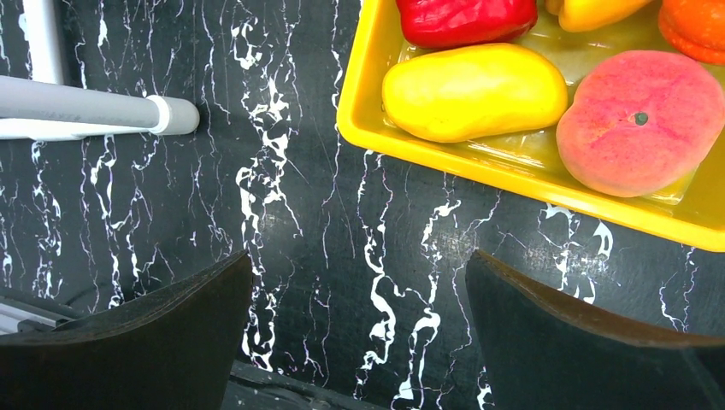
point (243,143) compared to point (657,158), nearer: point (657,158)
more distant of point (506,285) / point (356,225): point (356,225)
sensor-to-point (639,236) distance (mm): 259
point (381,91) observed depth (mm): 266
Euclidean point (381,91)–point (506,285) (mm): 194
